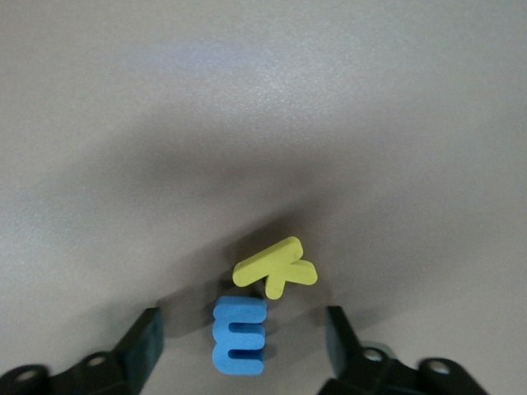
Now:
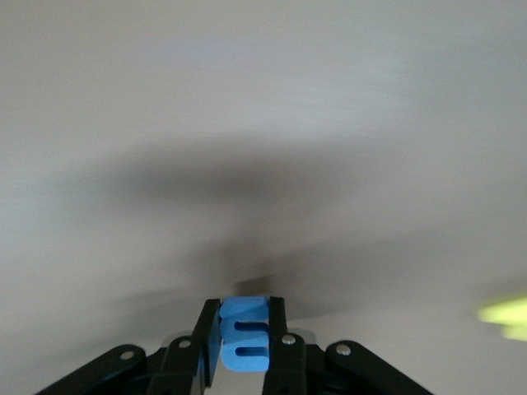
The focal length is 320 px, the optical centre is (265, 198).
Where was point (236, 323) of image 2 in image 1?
moved
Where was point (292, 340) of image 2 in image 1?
on the gripper
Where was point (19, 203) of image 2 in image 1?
out of view
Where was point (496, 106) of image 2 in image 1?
[228, 35]
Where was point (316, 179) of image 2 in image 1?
[60, 161]
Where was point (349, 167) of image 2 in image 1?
[90, 140]
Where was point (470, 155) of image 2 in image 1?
[218, 96]
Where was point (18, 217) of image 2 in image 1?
out of view
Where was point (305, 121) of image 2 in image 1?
[24, 100]
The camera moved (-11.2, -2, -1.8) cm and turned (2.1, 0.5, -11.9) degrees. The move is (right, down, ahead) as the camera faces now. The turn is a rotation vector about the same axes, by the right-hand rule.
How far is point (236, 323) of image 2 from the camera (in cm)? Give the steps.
Same point in image 1: it moved, so can't triangulate
Depth ≈ 15.0 cm
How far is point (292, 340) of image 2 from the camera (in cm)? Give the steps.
Same point in image 1: it moves with the camera, so can't triangulate
Depth ≈ 11.7 cm
